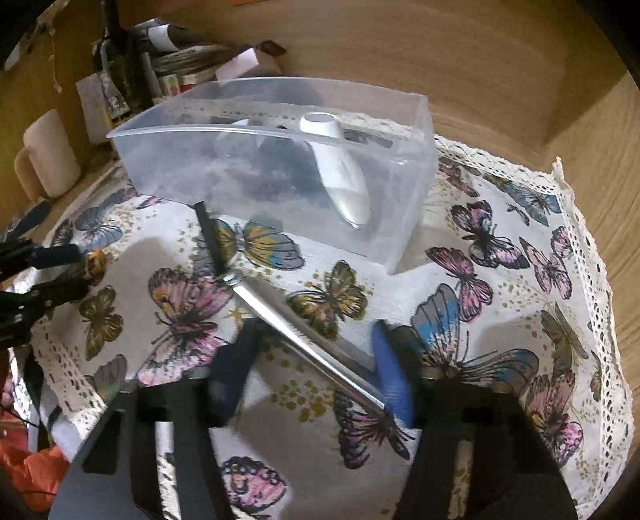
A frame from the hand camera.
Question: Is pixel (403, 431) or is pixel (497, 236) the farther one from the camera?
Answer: Pixel (497, 236).

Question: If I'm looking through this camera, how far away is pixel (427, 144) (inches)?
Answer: Around 3.8 inches.

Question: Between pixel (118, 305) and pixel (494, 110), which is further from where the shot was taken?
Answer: Pixel (494, 110).

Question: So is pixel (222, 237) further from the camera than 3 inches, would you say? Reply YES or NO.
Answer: YES.

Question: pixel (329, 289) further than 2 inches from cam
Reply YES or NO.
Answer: YES.

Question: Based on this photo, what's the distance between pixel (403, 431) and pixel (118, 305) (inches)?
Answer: Around 7.2 inches.

